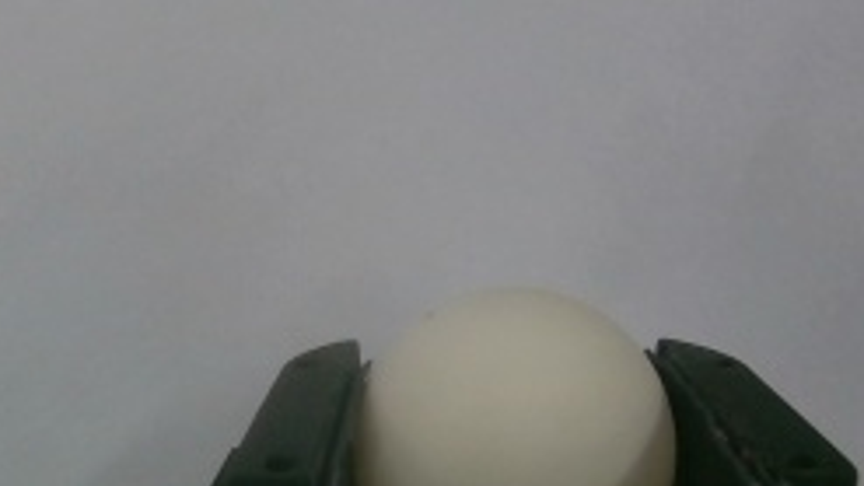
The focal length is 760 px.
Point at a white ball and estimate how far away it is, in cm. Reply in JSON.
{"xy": [512, 435], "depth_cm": 7.9}
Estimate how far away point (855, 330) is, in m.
0.169
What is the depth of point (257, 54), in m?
0.188
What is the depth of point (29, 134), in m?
0.163
